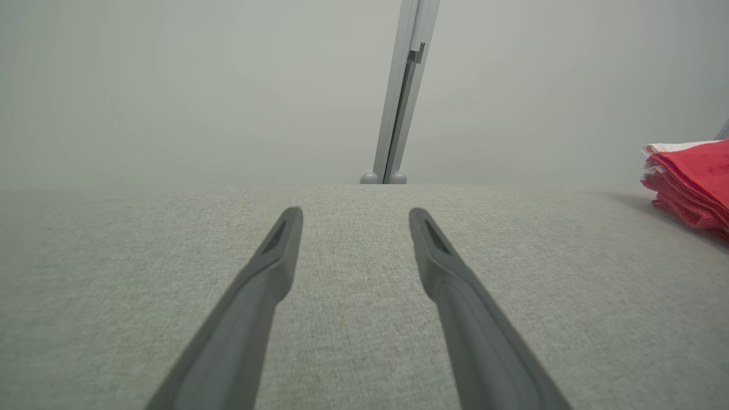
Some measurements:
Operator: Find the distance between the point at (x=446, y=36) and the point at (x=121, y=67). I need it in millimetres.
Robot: Approximately 546 millimetres
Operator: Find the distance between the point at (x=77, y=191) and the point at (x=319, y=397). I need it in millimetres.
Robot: Approximately 277 millimetres
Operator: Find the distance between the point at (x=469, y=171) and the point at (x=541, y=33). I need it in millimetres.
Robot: Approximately 312 millimetres
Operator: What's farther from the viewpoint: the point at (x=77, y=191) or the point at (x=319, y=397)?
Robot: The point at (x=77, y=191)
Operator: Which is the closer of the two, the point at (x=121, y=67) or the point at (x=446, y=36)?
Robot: The point at (x=121, y=67)
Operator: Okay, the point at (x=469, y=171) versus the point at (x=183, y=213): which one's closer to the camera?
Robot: The point at (x=183, y=213)
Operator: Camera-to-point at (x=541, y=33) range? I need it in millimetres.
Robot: Approximately 536 millimetres
